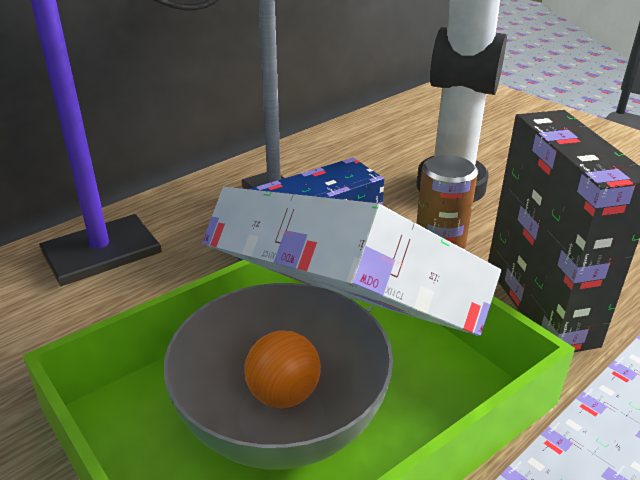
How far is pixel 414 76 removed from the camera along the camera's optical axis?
4.422 ft

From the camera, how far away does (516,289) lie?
74.6cm

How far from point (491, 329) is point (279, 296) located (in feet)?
0.71

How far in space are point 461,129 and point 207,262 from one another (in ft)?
1.27

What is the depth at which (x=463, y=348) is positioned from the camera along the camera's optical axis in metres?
0.69

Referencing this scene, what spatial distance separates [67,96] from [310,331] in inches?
14.47

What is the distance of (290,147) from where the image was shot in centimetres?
108.7

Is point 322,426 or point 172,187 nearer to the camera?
point 322,426

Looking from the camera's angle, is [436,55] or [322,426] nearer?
[322,426]

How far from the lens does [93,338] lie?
2.005ft

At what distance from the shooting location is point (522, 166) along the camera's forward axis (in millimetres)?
698

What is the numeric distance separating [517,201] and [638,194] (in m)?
0.15

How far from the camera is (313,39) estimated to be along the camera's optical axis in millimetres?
1112

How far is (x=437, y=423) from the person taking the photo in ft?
2.00

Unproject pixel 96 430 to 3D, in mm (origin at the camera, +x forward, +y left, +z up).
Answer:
(602, 208, -177)

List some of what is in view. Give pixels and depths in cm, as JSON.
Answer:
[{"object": "box", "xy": [356, 254], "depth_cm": 44.3}, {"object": "bowl", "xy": [227, 397], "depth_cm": 62.4}]

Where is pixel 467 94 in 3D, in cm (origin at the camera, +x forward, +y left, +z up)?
(85.9, -19.6, 19.3)

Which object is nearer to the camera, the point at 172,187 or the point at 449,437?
the point at 449,437
